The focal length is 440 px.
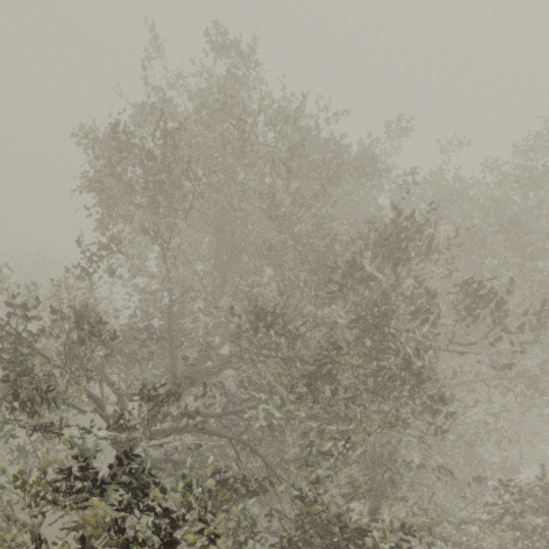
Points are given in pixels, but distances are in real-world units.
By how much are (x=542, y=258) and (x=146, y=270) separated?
31.2ft

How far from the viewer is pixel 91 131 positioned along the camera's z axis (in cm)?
1022

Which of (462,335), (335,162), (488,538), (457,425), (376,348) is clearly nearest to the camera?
(376,348)

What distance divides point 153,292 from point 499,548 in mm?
10114

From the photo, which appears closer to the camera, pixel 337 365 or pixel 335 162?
pixel 337 365

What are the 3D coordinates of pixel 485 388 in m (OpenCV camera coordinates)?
(9.58, 5.38, 20.59)

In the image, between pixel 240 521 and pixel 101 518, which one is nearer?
pixel 101 518

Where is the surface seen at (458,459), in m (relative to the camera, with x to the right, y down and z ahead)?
(5.66, 5.82, 13.59)

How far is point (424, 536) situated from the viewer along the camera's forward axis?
749cm

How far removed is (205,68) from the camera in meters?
9.64

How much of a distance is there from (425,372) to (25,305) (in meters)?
7.42

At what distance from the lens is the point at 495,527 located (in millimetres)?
9101

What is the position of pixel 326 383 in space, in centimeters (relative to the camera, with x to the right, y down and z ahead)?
(89, 197, 771)

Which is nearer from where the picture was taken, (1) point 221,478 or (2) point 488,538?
(1) point 221,478

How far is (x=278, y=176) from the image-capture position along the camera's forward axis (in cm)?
957

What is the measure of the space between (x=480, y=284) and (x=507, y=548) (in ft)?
19.9

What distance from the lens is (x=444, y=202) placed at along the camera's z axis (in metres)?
12.2

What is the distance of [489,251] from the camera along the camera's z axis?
11.3 metres

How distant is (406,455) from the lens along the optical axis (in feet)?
48.7

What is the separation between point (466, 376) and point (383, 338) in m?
9.98

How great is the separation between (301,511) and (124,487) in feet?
8.93

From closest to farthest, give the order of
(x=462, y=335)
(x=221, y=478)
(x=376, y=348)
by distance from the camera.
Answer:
(x=221, y=478)
(x=376, y=348)
(x=462, y=335)

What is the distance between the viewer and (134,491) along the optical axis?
5.23m
